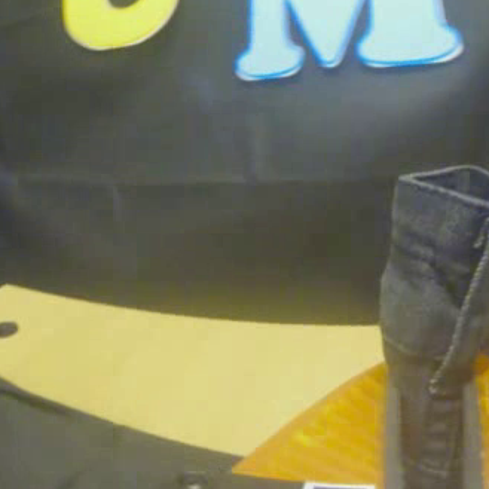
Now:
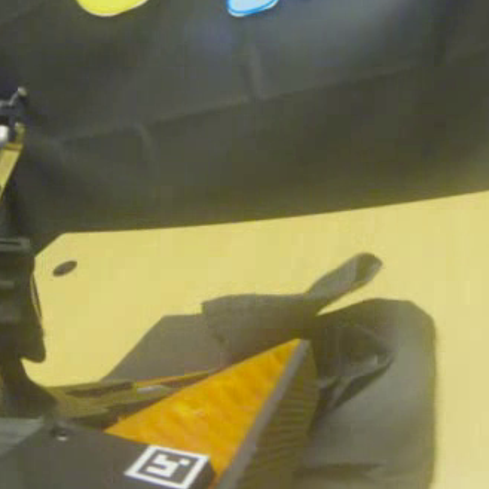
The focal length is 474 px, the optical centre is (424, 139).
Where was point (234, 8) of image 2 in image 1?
[244, 69]
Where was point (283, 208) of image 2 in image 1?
[264, 308]
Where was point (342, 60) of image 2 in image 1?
[363, 150]
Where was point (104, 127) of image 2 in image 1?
[70, 177]
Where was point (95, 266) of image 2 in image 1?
[41, 336]
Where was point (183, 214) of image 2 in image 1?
[146, 293]
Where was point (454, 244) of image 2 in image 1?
out of view
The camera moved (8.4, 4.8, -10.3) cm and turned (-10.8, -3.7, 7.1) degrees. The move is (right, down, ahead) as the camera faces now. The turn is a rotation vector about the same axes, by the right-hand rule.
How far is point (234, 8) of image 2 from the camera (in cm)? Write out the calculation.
In image 1: (244, 69)
Lens distortion: too large to triangulate
Depth by eye ≈ 72.6 cm
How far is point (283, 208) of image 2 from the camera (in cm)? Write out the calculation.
In image 1: (264, 308)
Lens distortion: too large to triangulate
Depth by eye ≈ 82.7 cm
